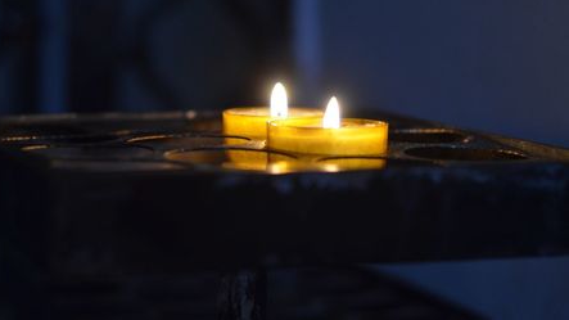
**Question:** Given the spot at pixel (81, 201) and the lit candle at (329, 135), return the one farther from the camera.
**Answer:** The lit candle at (329, 135)

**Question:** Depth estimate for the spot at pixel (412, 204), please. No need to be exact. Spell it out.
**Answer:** Forty-two centimetres

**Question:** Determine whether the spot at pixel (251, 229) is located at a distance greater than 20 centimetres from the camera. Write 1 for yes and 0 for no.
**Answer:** 1

